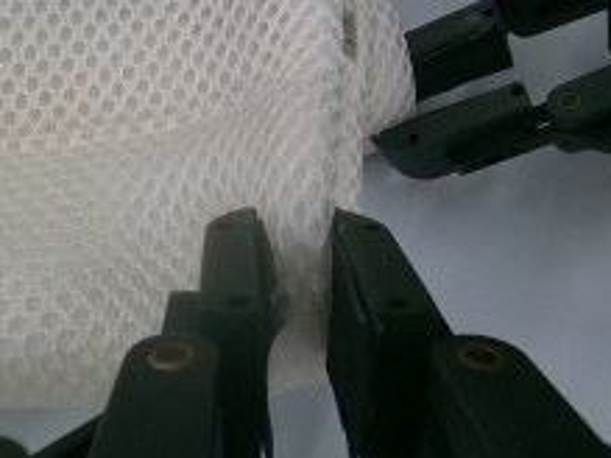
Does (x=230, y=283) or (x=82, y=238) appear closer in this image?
(x=230, y=283)

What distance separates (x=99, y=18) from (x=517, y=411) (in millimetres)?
129

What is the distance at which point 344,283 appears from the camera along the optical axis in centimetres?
9.0

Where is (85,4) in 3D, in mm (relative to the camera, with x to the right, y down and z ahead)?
(-54, -56, 143)

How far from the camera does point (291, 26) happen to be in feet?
0.445

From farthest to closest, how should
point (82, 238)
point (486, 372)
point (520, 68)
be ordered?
point (520, 68) > point (82, 238) > point (486, 372)

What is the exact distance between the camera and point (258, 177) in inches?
4.60

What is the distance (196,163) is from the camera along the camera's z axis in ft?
0.431

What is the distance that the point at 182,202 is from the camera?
0.123 meters

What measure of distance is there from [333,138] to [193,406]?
0.072 m

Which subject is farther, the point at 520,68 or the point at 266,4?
the point at 520,68

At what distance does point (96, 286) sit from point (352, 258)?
4.8cm

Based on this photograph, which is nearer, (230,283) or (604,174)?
(230,283)

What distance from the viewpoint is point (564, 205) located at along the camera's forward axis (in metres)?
0.193

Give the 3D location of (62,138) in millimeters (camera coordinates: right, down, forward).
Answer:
(-59, -22, 141)

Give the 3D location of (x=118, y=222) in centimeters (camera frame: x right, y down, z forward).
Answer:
(-3.8, -0.1, 12.0)

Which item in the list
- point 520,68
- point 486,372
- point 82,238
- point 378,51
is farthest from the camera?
point 520,68

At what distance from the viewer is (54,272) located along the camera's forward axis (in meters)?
0.108

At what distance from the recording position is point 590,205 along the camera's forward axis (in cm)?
19.7

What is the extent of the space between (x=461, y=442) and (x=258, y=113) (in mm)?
86

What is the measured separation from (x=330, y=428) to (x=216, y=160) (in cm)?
7.6

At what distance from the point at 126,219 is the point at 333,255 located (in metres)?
0.047

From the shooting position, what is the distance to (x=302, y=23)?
0.440ft
